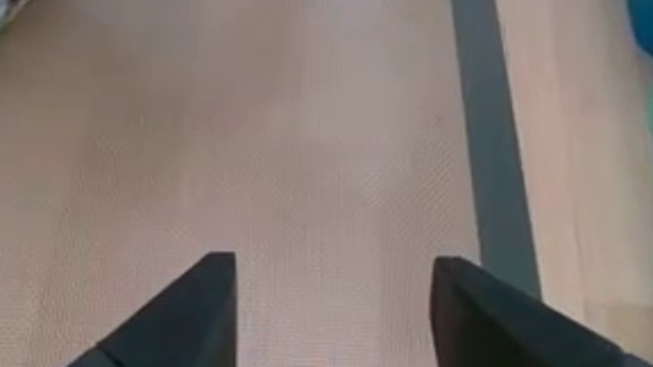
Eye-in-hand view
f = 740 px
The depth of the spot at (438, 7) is 40.4 centimeters.
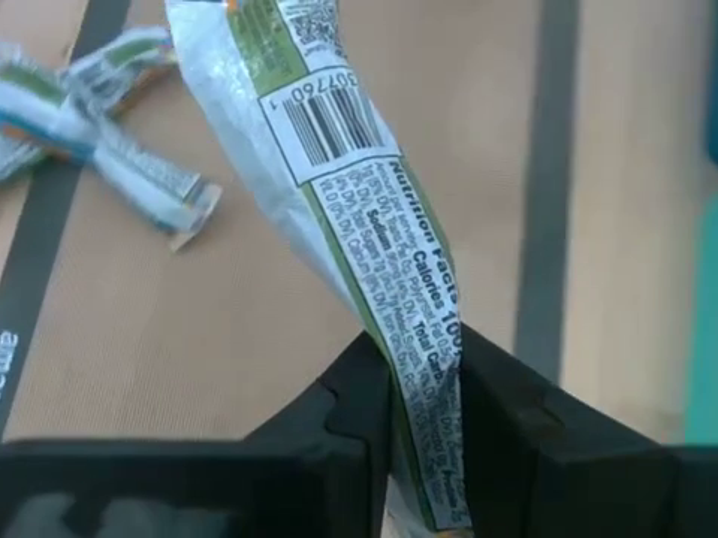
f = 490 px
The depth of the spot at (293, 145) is 9.3 centimeters.
